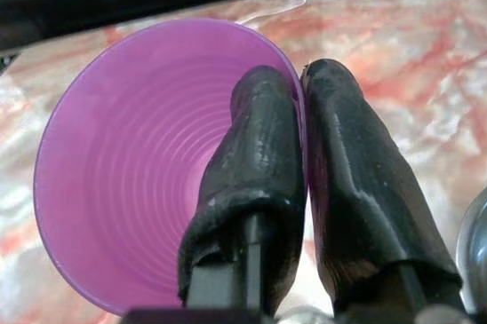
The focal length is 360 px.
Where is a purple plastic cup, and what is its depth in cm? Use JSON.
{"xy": [137, 127], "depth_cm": 12.1}
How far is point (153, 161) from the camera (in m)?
0.127
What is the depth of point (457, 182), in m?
0.252
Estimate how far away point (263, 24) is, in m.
0.615
